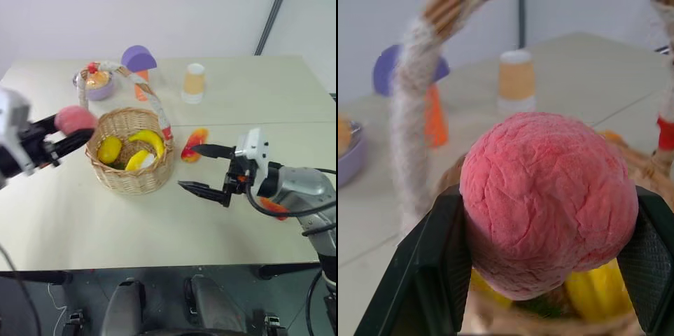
In this picture, how far from the camera is the peach near [547, 203] (millimetres)?
66
When you look at this picture and think about how far things are from the camera, which would you say is nearer, the spot at [546, 149] or the spot at [509, 85]?
spot at [546, 149]
From the camera's point of view, is the spot at [610, 167] more than 30mm away?
Yes.
Along the viewing direction, how far away is the spot at [634, 187] (millimetres)?
75
Distance of the spot at [612, 255] from the lens (millimetres)?
73
